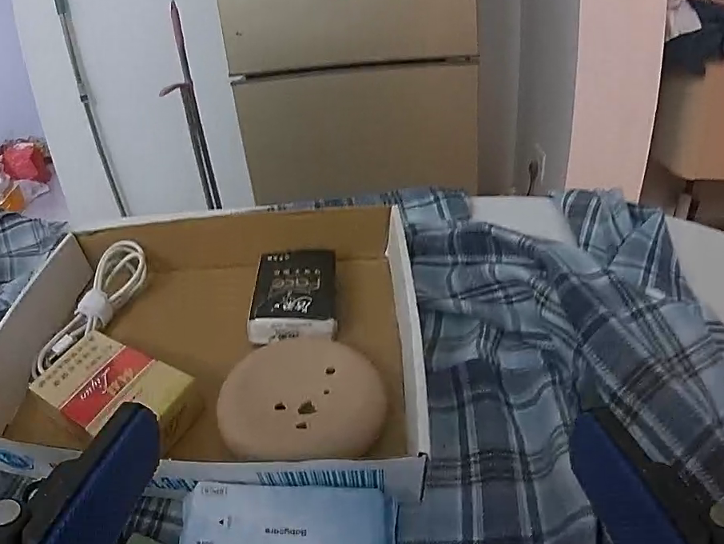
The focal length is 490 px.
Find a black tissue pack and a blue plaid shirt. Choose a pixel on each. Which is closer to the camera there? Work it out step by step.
Black tissue pack: at (292, 291), depth ≈ 27.5 cm
Blue plaid shirt: at (522, 451), depth ≈ 20.6 cm
Comparison: 20.6 < 27.5
Closer to the camera: blue plaid shirt
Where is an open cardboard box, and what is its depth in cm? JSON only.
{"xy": [407, 309], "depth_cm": 24.3}
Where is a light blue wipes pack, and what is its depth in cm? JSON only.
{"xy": [285, 539], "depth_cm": 14.9}
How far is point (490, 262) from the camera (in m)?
0.286
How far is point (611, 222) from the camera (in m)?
0.329
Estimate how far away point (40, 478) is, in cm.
19.4
